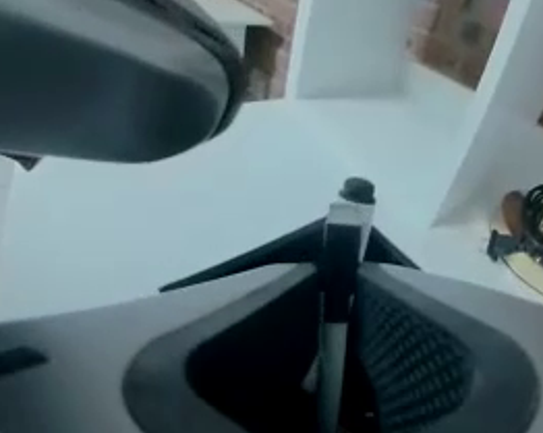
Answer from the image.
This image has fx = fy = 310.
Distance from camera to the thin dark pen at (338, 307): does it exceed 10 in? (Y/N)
N
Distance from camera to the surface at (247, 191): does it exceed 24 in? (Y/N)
N
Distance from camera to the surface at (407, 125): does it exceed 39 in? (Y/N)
N
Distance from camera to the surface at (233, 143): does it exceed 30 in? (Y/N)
N
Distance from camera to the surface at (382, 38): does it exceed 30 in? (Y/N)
N
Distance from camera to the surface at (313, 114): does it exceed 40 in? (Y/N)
N
